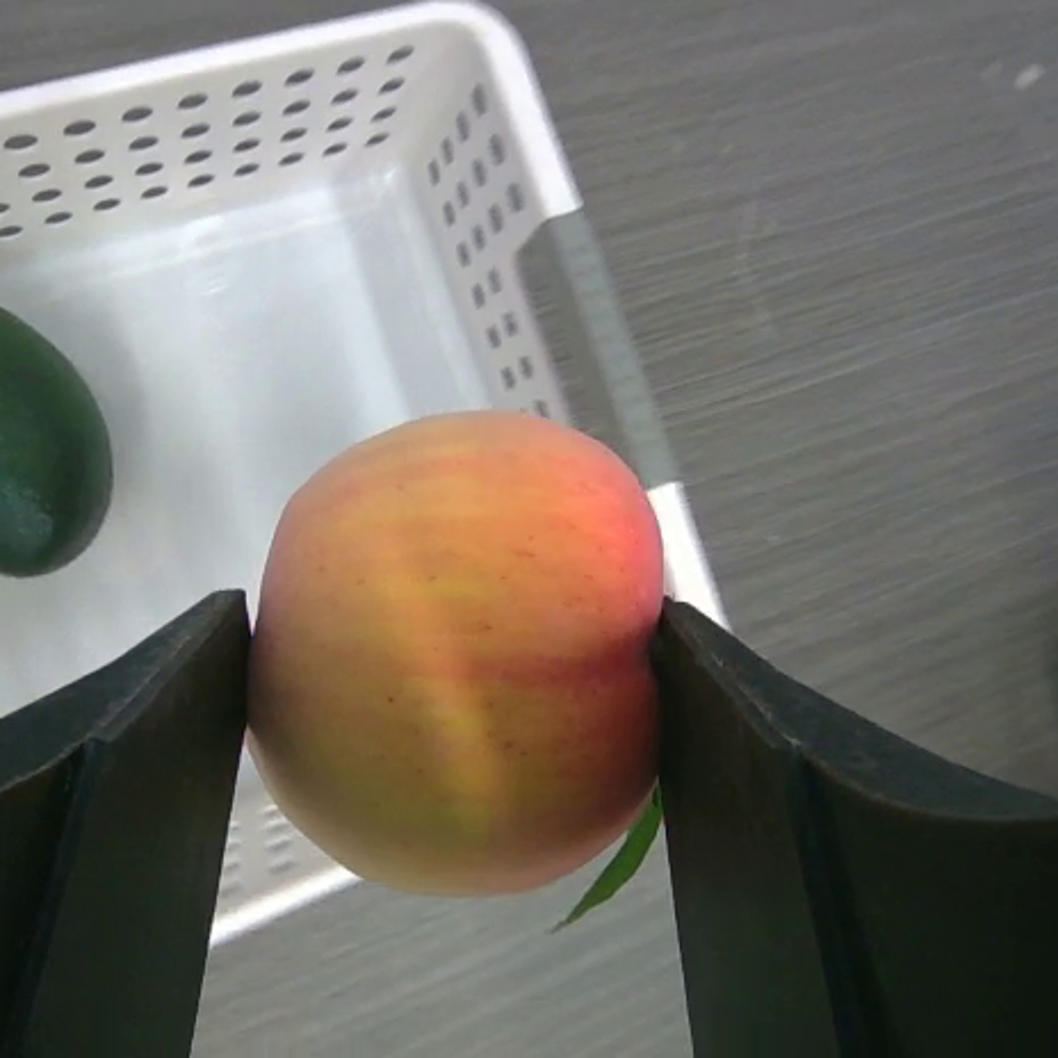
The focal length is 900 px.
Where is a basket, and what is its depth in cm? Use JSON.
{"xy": [306, 238], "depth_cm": 30.7}
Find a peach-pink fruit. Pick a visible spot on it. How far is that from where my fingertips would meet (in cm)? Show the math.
Where the fingertips would meet: pixel (443, 617), depth ≈ 14.9 cm
Peach-pink fruit: pixel (452, 705), depth ≈ 12.0 cm
Forward = object depth − fingertip depth = 12.0 − 14.9 = -2.9 cm
Right of the fingertips ≈ 0.2 cm
Down from the fingertips ≈ 0.9 cm
Total distance = √(forward² + right² + down²) = √((-2.9)² + 0.2² + 0.9²) = 3.0 cm
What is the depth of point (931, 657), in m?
0.362
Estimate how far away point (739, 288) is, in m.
0.348
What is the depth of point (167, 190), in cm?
27.6
